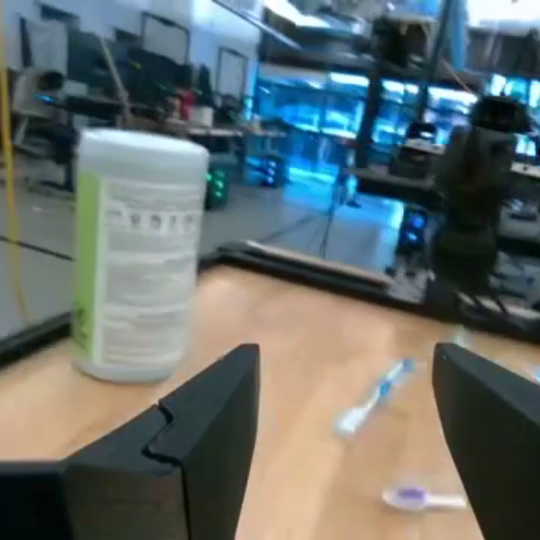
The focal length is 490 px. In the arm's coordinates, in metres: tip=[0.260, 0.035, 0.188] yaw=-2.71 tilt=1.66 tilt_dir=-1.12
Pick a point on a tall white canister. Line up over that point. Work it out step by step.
Tall white canister: at (140, 179)
Going straight down, the gripper lands: below the picture
Gap right in the picture ≈ -0.139 m
Gap up in the picture ≈ 0.284 m
Picture right, in the arm's axes = (cos(yaw), sin(yaw)) = (cos(-2.71), sin(-2.71)) = (-0.908, -0.418)
Picture up, in the arm's axes = (-sin(yaw), cos(yaw)) = (0.418, -0.908)
Move = gap right × picture right + gap up × picture up = -0.139 × (-0.908, -0.418) + 0.284 × (0.418, -0.908) = (0.245, -0.200) m
New position = tip + move = (0.260, 0.035) + (0.245, -0.200) = (0.505, -0.165) m
Length of the move = √(0.245² + (-0.200)²) = 0.316 m
Already lined up (within 0.02 m)? 0.316 ≥ 0.02, so no
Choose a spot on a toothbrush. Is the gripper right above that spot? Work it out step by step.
Toothbrush: at (350, 420)
Going straight down, the gripper lands: below the picture
Gap right in the picture ≈ 0.064 m
Gap up in the picture ≈ 0.288 m
Picture right, in the arm's axes = (cos(yaw), sin(yaw)) = (cos(-2.71), sin(-2.71)) = (-0.908, -0.418)
Picture up, in the arm's axes = (-sin(yaw), cos(yaw)) = (0.418, -0.908)
Move = gap right × picture right + gap up × picture up = 0.064 × (-0.908, -0.418) + 0.288 × (0.418, -0.908) = (0.062, -0.288) m
New position = tip + move = (0.260, 0.035) + (0.062, -0.288) = (0.322, -0.253) m
Length of the move = √(0.062² + (-0.288)²) = 0.295 m
Lined up (within 0.02 m)? 0.295 ≥ 0.02, so no
